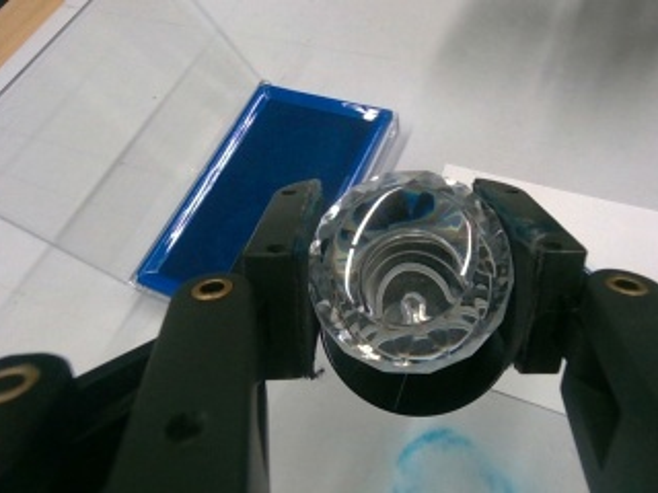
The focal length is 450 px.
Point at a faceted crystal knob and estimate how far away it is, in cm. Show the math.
Location: (391, 218)
Opposite edges: (311, 273), (510, 273)
Size in pixels = 510 - 311 = 199 px
Physical size ≈ 4.0 cm
Distance = focal length · physical size / size in pixels = 450 · 4.0 / 199 = 9.0 cm
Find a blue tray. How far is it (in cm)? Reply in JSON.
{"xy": [303, 136], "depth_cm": 24.1}
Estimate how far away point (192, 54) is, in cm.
30.7
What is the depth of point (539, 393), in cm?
18.2
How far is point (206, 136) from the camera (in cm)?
27.1
